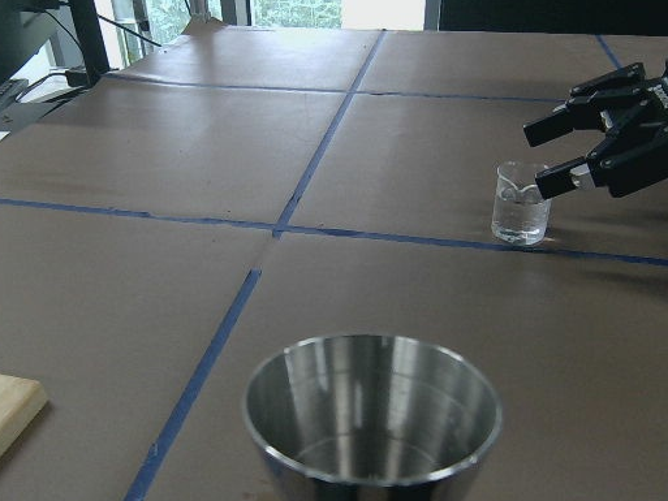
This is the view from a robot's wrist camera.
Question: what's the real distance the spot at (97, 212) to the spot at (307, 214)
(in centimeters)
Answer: 20.8 cm

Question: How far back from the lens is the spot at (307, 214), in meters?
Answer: 0.588 m

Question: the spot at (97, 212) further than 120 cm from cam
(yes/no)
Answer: No

